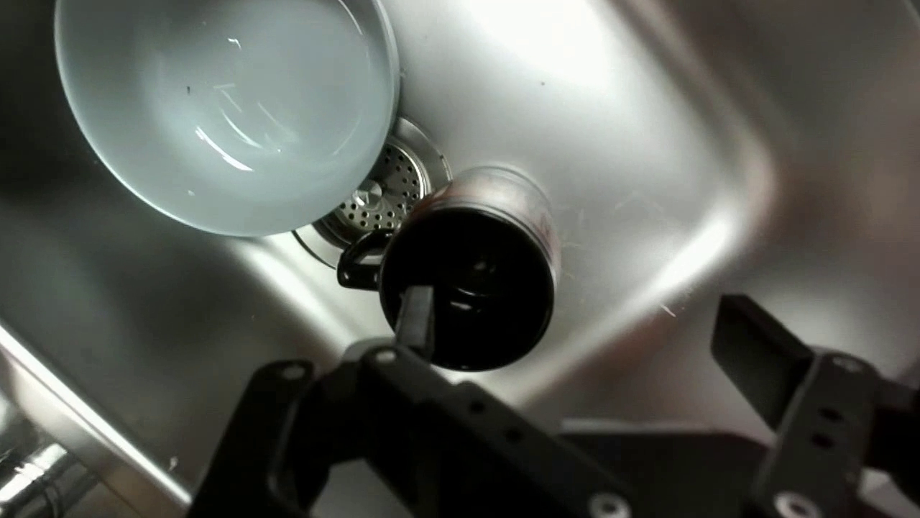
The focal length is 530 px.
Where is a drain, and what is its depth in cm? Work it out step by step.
Location: (410, 173)
Edge pixels: (322, 260), (431, 142)
Size in the image = √((431 - 322)² + (260 - 142)²) = 161 px
Actual size ≈ 11.0 cm
Distance from the camera = focal length · actual size / size in the image = 530 · 11.0 / 161 = 36.2 cm
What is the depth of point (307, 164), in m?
0.348
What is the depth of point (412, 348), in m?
0.126
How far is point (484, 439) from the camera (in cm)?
8.4
